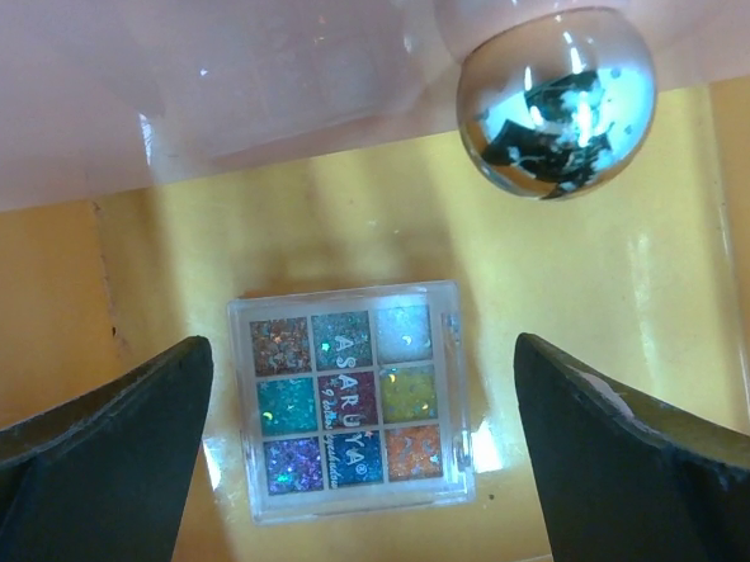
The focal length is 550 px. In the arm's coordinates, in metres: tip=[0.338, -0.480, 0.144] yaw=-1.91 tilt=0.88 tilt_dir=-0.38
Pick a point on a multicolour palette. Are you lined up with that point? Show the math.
Multicolour palette: pixel (349, 355)
Going straight down, the gripper lands at: (357, 340)
Error right in the picture ≈ -0.002 m
Error up in the picture ≈ -0.005 m
Picture right, in the arm's axes = (cos(yaw), sin(yaw)) = (cos(-1.91), sin(-1.91)) = (-0.333, -0.943)
Picture up, in the arm's axes = (-sin(yaw), cos(yaw)) = (0.943, -0.333)
Move = error right × picture right + error up × picture up = -0.002 × (-0.333, -0.943) + (-0.005) × (0.943, -0.333) = (-0.004, 0.004) m
New position = tip + move = (0.338, -0.480) + (-0.004, 0.004) = (0.334, -0.476) m
Length of the move = √((-0.004)² + 0.004²) = 0.006 m
Lined up (within 0.02 m)? 0.006 < 0.02, so yes
